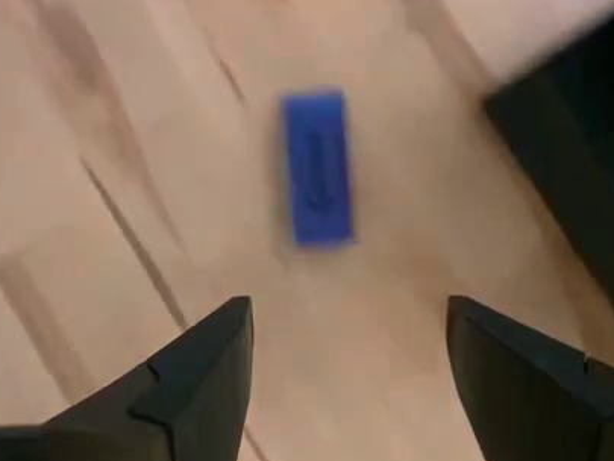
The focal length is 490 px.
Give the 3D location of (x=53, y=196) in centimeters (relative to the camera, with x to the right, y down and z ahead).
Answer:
(-9.0, -1.2, 17.7)

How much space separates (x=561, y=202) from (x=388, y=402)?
0.09 metres

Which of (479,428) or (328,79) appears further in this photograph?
(328,79)

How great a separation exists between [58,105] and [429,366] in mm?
163

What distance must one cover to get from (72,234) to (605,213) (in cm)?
18.8

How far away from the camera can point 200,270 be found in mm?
176

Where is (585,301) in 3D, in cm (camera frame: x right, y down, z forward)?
(10.1, 2.6, 17.6)

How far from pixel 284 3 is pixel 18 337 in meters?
0.15

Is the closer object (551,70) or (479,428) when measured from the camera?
(479,428)

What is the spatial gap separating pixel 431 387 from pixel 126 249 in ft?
0.39

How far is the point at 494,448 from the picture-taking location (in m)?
0.09

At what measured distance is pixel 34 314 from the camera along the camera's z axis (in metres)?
0.17

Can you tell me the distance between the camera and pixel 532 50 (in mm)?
182

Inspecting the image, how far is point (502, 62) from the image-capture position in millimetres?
182

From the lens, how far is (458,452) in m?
0.17

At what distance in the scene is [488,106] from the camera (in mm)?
178

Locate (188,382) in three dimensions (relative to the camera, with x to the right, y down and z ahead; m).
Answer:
(-0.016, 0.021, 0.067)

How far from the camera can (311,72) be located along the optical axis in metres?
0.18

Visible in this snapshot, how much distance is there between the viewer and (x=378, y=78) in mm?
181

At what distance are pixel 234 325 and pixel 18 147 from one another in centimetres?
13.5
